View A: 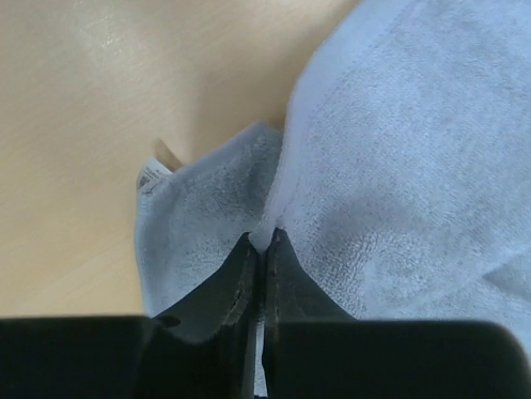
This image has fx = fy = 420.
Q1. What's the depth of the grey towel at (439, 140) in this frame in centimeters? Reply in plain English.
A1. 16.5 centimeters.

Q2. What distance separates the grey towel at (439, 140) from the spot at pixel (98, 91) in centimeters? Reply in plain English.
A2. roughly 14.2 centimeters

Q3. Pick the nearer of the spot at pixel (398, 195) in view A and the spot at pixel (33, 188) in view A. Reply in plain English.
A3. Looks like the spot at pixel (398, 195) in view A.

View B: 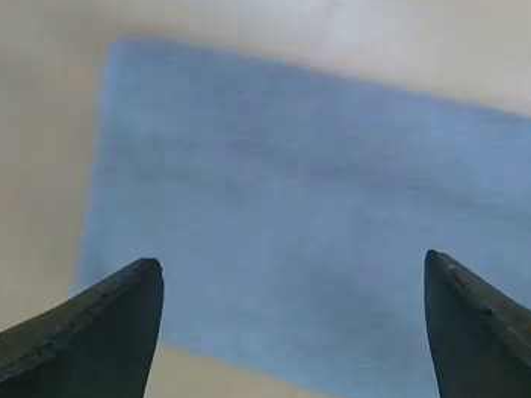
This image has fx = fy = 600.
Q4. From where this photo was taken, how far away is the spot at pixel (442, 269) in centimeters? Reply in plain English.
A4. Roughly 13.1 centimeters.

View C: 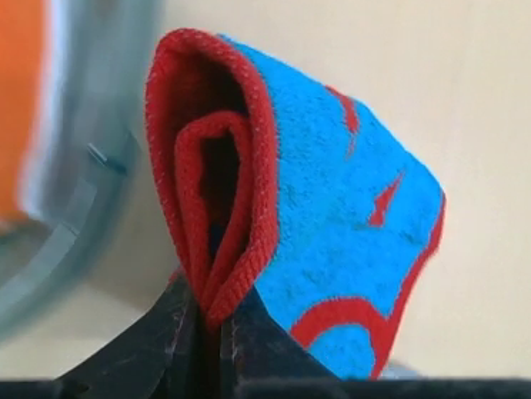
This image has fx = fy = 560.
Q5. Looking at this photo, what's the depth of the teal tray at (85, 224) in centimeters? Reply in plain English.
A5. It's about 25.8 centimeters away.

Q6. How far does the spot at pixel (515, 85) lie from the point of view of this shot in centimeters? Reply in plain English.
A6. It's roughly 36.3 centimeters from the lens.

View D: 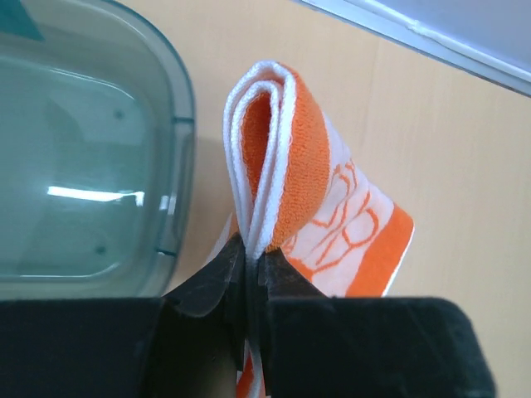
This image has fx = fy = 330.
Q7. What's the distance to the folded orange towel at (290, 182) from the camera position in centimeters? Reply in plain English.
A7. I'd estimate 11.8 centimeters.

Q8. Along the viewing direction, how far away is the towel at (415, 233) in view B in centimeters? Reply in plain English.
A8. 23.7 centimeters from the camera.

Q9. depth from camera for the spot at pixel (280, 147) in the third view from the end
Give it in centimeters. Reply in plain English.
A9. Estimated at 24.7 centimeters.

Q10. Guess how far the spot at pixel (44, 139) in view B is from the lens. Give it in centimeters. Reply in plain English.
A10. Looks like 27.9 centimeters.

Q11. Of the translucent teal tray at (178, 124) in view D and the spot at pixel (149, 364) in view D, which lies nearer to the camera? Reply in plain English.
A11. The spot at pixel (149, 364) in view D, by the look of it.

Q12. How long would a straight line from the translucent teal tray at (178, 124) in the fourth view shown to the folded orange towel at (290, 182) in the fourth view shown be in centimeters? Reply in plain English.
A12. My estimate is 17.6 centimeters.

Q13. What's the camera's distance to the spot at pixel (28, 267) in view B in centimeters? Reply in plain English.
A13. Looks like 29.0 centimeters.

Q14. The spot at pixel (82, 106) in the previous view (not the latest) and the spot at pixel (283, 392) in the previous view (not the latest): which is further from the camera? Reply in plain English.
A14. That's the spot at pixel (82, 106) in the previous view (not the latest).

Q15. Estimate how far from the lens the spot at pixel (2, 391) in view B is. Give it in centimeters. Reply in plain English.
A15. I'd say 7.7 centimeters.

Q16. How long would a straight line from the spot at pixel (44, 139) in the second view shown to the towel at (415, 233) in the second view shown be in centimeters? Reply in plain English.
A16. Somewhere around 17.1 centimeters.

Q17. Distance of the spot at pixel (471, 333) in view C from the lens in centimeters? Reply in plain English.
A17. The spot at pixel (471, 333) in view C sits about 35.8 centimeters away.

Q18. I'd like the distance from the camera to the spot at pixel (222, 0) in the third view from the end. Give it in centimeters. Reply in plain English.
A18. 24.9 centimeters from the camera.

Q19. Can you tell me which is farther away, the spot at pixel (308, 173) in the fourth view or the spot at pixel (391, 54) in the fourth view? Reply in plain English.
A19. Farther: the spot at pixel (391, 54) in the fourth view

